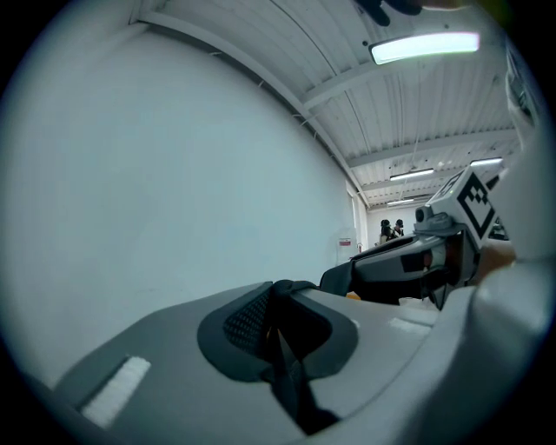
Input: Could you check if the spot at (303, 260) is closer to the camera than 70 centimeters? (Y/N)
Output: N
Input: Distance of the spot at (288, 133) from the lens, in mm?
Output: The depth of the spot at (288, 133) is 1307 millimeters.
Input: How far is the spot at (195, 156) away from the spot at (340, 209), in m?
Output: Measured in 3D, the distance from the spot at (195, 156) to the spot at (340, 209) is 2.296 meters.
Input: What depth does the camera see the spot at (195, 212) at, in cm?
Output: Along the camera's viewing axis, the spot at (195, 212) is 57.9 centimeters out.
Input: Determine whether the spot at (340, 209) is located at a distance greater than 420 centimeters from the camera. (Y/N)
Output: N
